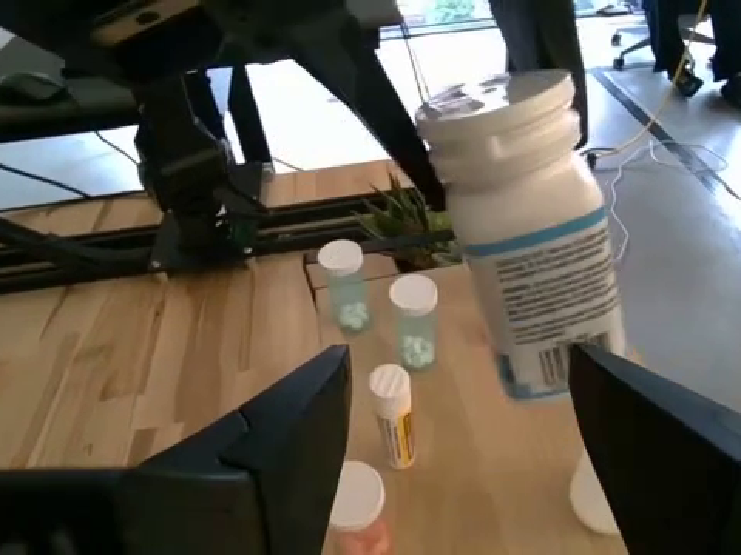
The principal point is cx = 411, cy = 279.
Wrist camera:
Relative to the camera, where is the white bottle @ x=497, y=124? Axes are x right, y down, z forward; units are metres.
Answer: (0.016, -0.032, 0.104)
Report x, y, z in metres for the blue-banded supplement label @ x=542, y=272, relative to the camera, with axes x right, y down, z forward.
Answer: (0.029, -0.002, 0.120)
